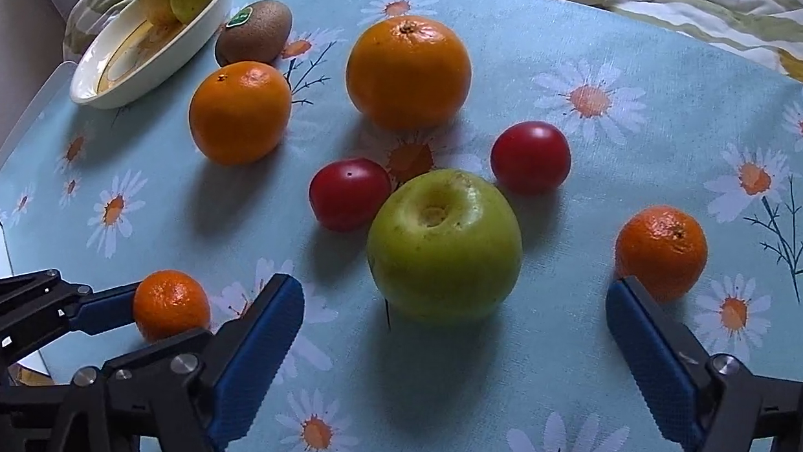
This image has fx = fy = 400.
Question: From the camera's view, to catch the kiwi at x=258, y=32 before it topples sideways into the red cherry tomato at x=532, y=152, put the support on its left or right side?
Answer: right

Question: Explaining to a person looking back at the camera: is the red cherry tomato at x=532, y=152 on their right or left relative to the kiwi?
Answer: left

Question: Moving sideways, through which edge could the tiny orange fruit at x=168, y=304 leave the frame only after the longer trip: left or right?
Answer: right

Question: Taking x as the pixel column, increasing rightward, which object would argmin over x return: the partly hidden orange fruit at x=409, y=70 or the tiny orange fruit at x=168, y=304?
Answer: the tiny orange fruit

